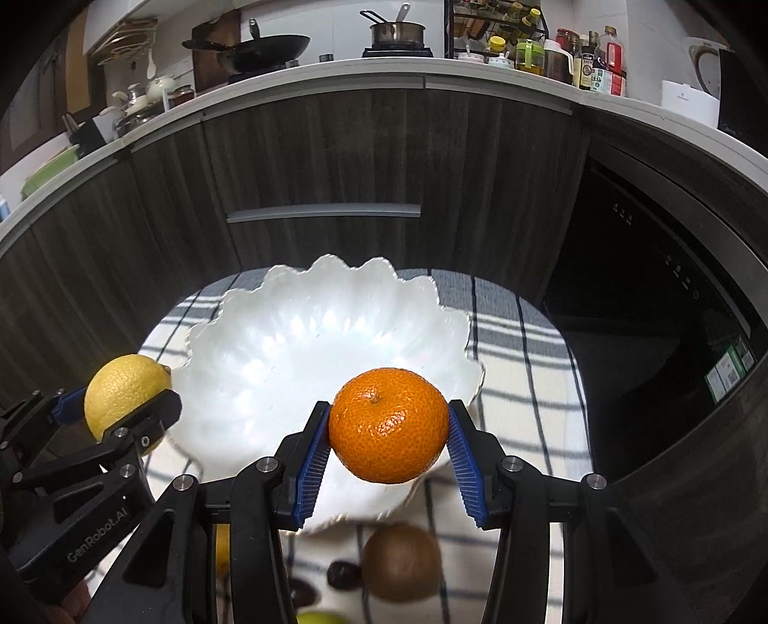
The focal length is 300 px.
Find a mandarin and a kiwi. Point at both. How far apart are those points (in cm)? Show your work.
Mandarin: pixel (388, 421), depth ~ 9.4 cm
Kiwi: pixel (401, 564), depth ~ 14.6 cm
Offset in the image plane ~ 12.0 cm
Depth offset = 14.6 - 9.4 = 5.2 cm
Straight-line distance = sqrt(offset in the image plane**2 + depth offset**2) = sqrt(12.0**2 + 5.2**2) = 13.1 cm
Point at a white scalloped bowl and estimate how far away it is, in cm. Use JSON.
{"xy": [281, 347], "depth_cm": 32.2}
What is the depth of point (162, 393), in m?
0.113
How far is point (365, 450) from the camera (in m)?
0.092
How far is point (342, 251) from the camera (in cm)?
83.6
